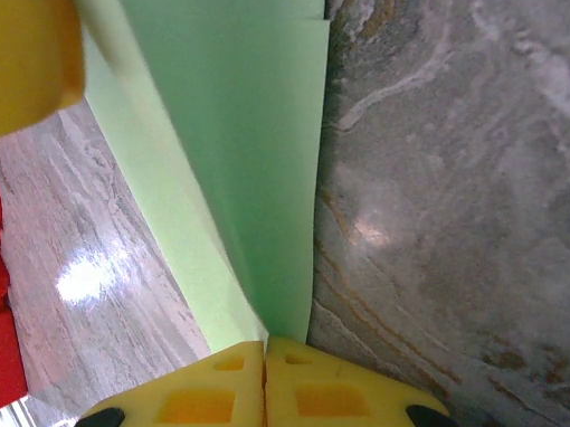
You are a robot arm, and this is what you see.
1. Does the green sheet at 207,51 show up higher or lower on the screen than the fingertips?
higher
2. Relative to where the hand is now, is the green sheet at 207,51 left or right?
left
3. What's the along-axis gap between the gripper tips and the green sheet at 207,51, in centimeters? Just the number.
1.3
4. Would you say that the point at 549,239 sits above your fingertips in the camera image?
yes
